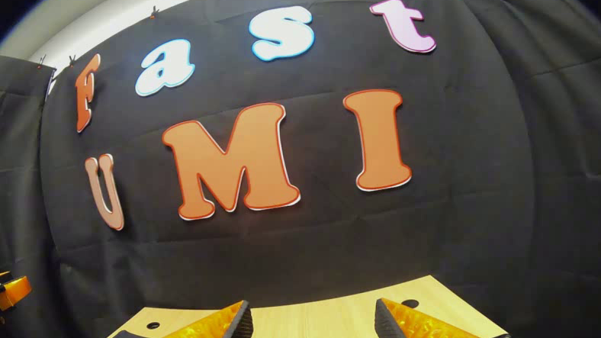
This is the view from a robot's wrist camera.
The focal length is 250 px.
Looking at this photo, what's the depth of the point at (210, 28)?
64 centimetres

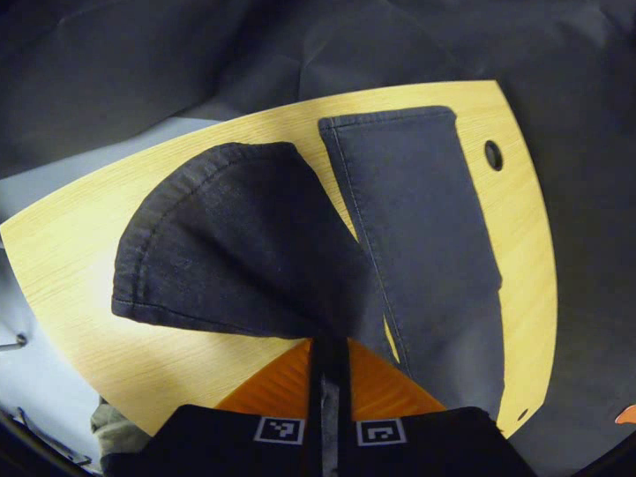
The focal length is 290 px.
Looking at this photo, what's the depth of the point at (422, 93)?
33 centimetres

